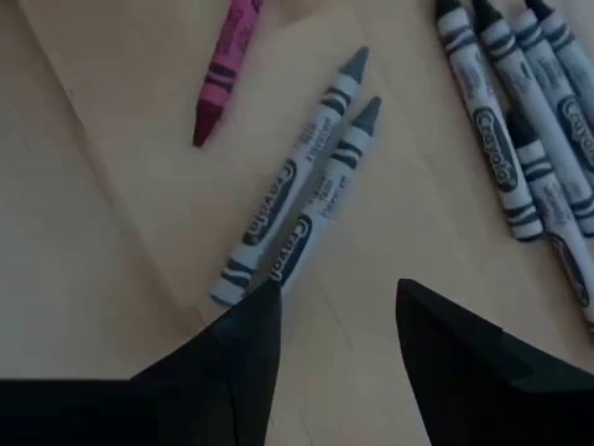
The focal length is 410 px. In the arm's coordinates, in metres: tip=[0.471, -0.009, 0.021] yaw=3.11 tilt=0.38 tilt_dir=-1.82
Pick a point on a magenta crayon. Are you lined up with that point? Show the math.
Magenta crayon: at (230, 63)
Where the gripper would land: (328, 282)
Offset right in the image ≈ -0.031 m
Offset up in the image ≈ 0.067 m
Image right, in the arm's axes = (cos(yaw), sin(yaw)) = (cos(3.11), sin(3.11)) = (-1.000, 0.032)
Image up, in the arm's axes = (-sin(yaw), cos(yaw)) = (-0.032, -1.000)
Move = offset right × image right + offset up × image up = -0.031 × (-1.000, 0.032) + 0.067 × (-0.032, -1.000) = (0.029, -0.068) m
Goal = tip + move = (0.471, -0.009) + (0.029, -0.068) = (0.500, -0.077) m
Length of the move = √(0.029² + (-0.068)²) = 0.074 m
Lined up (within 0.02 m)? 0.074 ≥ 0.02, so no
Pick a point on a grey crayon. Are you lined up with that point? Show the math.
Grey crayon: at (566, 239)
Where the gripper would land: (328, 282)
Offset right in the image ≈ 0.080 m
Offset up in the image ≈ 0.015 m
Image right, in the arm's axes = (cos(yaw), sin(yaw)) = (cos(3.11), sin(3.11)) = (-1.000, 0.032)
Image up, in the arm's axes = (-sin(yaw), cos(yaw)) = (-0.032, -1.000)
Move = offset right × image right + offset up × image up = 0.080 × (-1.000, 0.032) + 0.015 × (-0.032, -1.000) = (-0.080, -0.012) m
Goal = tip + move = (0.471, -0.009) + (-0.080, -0.012) = (0.391, -0.021) m
Length of the move = √((-0.080)² + (-0.012)²) = 0.081 m
Lined up (within 0.02 m)? 0.081 ≥ 0.02, so no
